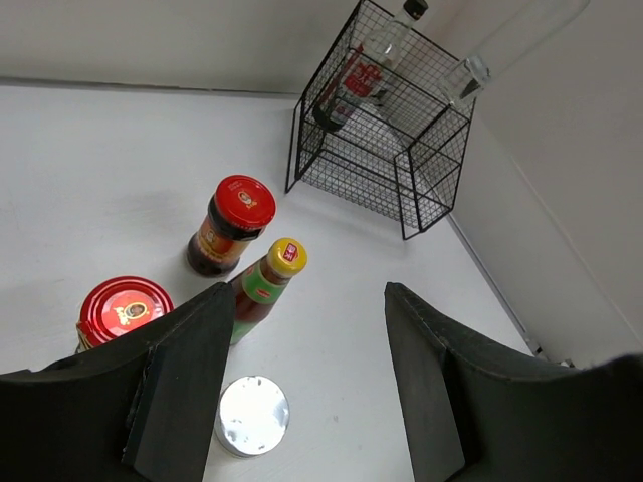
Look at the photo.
**Question:** Work out which of the yellow-capped bottle at (269, 282) and point (147, 95) is closer to the camera.
1: point (147, 95)
2: the yellow-capped bottle at (269, 282)
**Answer:** 2

**Question:** Of point (227, 115) and point (369, 462), which lies nearer to the camera?
1: point (227, 115)
2: point (369, 462)
**Answer:** 2

**Question:** Could you tell me how far apart the yellow-capped bottle at (269, 282) and point (363, 355) really are?
1: 8 cm
2: 26 cm
3: 15 cm
4: 46 cm
**Answer:** 2

**Question:** Estimate depth: point (571, 72).
1: 202 cm
2: 69 cm
3: 118 cm
4: 40 cm
**Answer:** 2

